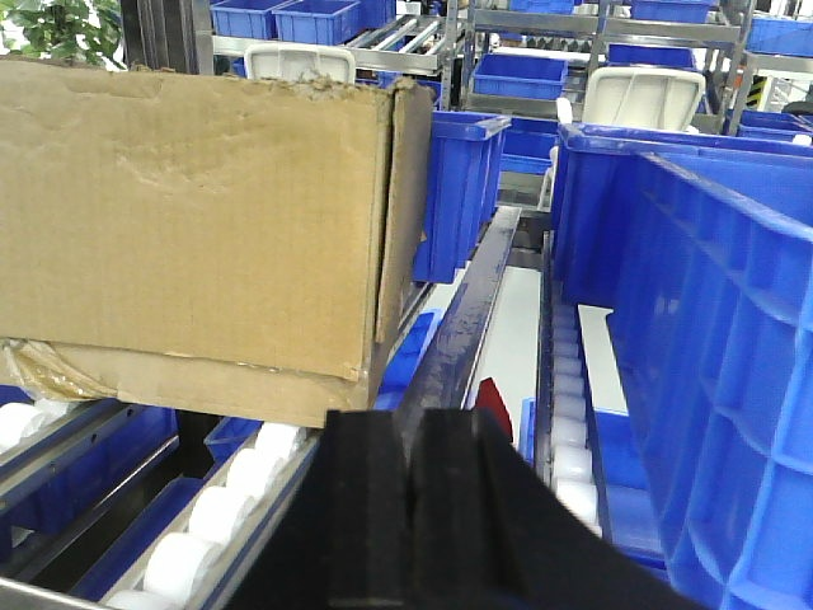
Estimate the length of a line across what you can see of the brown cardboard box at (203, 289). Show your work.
Physical size: about 19.2 cm
Opposite edges: (196, 409), (216, 78)
Size in the image = sqrt((216 - 196)^2 + (409 - 78)^2) = 332 px
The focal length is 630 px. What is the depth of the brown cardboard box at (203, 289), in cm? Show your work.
Depth = focal length * physical size / size in the image = 630 * 19.2 / 332 = 36.4 cm
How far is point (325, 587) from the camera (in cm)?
7.1
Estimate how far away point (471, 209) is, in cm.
69.0
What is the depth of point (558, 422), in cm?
42.6
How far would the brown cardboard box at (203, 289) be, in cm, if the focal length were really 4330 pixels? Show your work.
Depth = focal length * physical size / size in the image = 4330 * 19.2 / 332 = 250.4 cm
